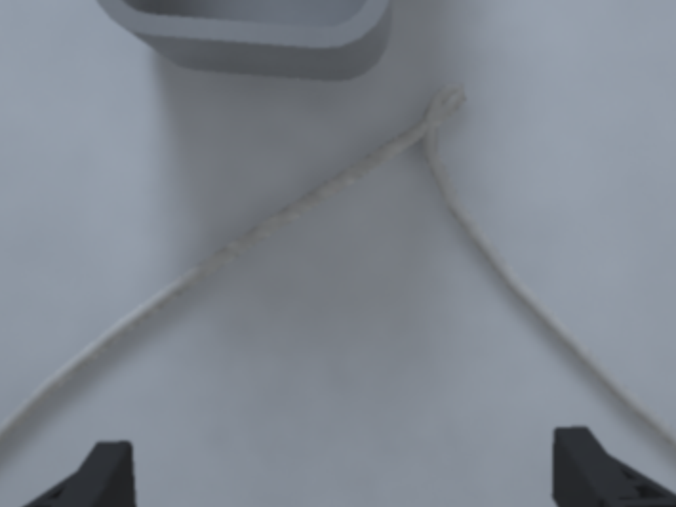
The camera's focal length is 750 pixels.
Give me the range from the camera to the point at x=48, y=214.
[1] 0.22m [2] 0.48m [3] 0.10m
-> [1] 0.22m
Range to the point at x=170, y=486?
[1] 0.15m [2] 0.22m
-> [2] 0.22m
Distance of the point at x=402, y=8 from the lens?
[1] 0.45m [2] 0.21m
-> [2] 0.21m
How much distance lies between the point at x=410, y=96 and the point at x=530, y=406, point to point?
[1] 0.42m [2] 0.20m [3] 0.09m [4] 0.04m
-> [3] 0.09m
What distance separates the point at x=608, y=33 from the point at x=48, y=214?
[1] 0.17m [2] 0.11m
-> [1] 0.17m
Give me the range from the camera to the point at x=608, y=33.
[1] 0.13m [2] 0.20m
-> [2] 0.20m
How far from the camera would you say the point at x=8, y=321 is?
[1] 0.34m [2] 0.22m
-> [2] 0.22m
